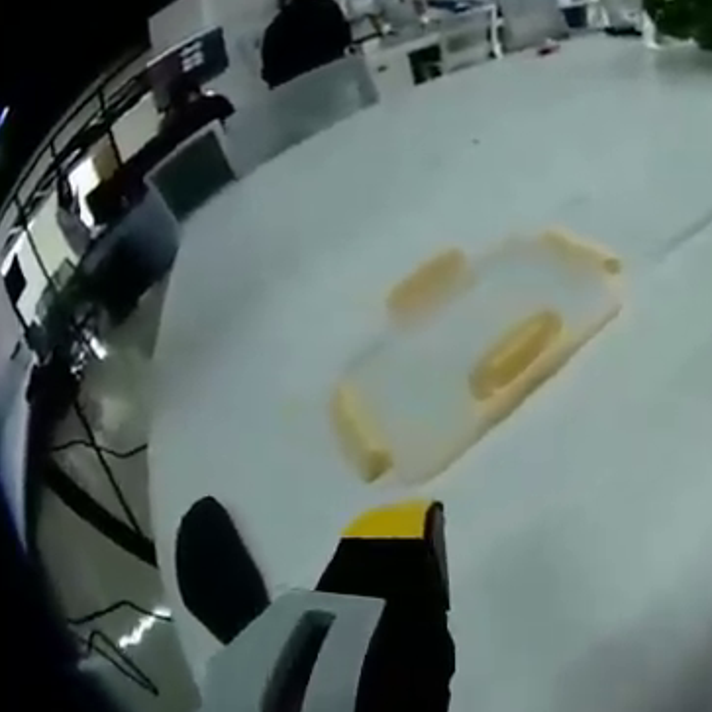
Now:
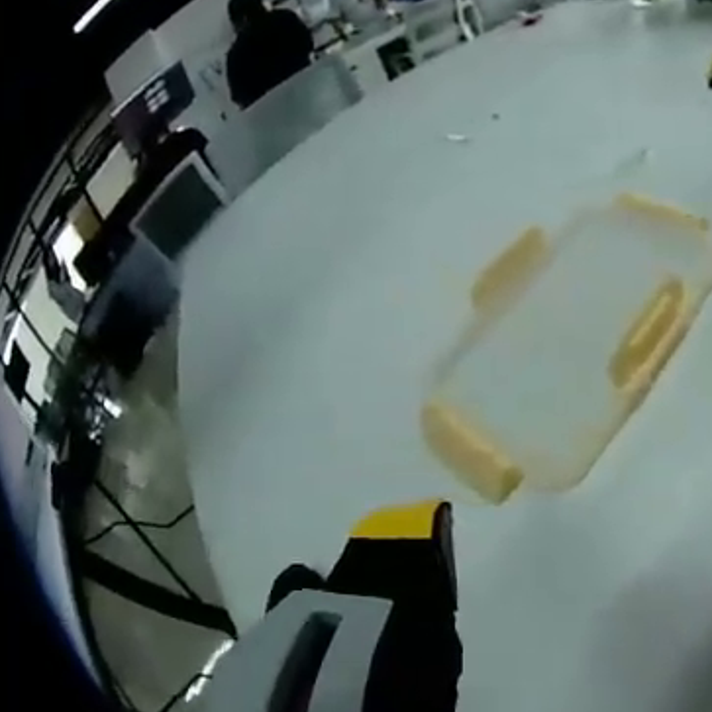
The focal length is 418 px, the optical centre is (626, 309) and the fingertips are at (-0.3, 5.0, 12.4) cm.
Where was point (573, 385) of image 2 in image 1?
[452, 394]
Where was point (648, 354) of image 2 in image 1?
[514, 375]
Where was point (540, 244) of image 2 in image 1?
[461, 264]
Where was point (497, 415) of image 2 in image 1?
[386, 410]
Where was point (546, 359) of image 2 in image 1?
[437, 368]
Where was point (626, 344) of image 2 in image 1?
[486, 363]
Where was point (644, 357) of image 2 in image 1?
[509, 378]
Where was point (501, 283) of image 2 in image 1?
[419, 295]
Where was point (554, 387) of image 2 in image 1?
[436, 393]
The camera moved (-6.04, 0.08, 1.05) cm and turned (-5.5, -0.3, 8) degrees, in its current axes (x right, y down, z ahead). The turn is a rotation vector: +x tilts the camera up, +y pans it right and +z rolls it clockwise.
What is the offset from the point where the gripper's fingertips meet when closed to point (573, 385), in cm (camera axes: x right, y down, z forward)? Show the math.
Match in image 1: (452, 394)
Lens distortion: too large to triangulate
Estimated depth ≈ 20.4 cm
Right of the camera = (x - centre x) * depth / focal length = (573 - 626) * 20.4 / 418 = -2.6 cm
Down from the camera = (y - centre y) * depth / focal length = (385 - 309) * 20.4 / 418 = 3.7 cm
Offset = (right, down, depth) - fingertips = (-2.6, 3.7, 20.4) - (-0.3, 5.0, 12.4) = (-2.3, -1.3, 8.0) cm
Would closing now pinch that exact spot? no
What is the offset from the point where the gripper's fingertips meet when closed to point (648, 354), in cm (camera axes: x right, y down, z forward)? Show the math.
Match in image 1: (514, 375)
Lens distortion: small
Without the rotation = (514, 375) rotated by (5.5, 0.3, -8) degrees = (525, 349)
Shift in x = 525 - 648 = -123 px
Pixels from centre = 525 - 626 = -101 px
Depth = (focal length * move right - pixels from centre * move ahead) / shift = (418 * (-6.04) - (-101) * 1.05) / (-123) = (-2524.72 - (-106.05)) / (-123) = -2418.67 / (-123) = 19.7 cm
Right of the camera = (x - centre x) * depth / focal length = (648 - 626) * 19.7 / 418 = 1.0 cm
Down from the camera = (y - centre y) * depth / focal length = (354 - 309) * 19.7 / 418 = 2.1 cm
Offset = (right, down, depth) - fingertips = (1.0, 2.1, 19.7) - (-0.3, 5.0, 12.4) = (1.3, -2.9, 7.3) cm
Would closing now pinch that exact spot? no
